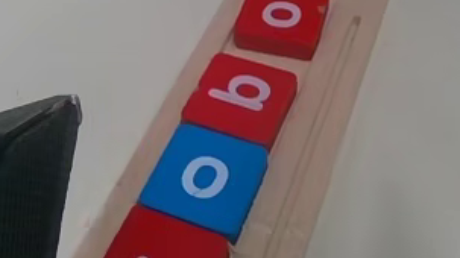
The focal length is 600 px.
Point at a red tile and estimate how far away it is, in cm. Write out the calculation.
Location: (284, 12)
Edges: (240, 11), (322, 25)
Span in pixels = √((322 − 240)² + (25 − 11)²) = 83 px
True span ≈ 3.1 cm
Distance from the camera = focal length × true span / span in pixels = 600 × 3.1 / 83 = 22.4 cm
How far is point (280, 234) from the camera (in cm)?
16.9
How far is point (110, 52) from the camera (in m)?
0.227
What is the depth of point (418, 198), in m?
0.179
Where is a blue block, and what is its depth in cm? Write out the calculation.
Location: (207, 178)
Edges: (160, 158), (254, 197)
Span in pixels = √((254 − 160)² + (197 − 158)²) = 102 px
True span ≈ 3.1 cm
Distance from the camera = focal length × true span / span in pixels = 600 × 3.1 / 102 = 18.2 cm
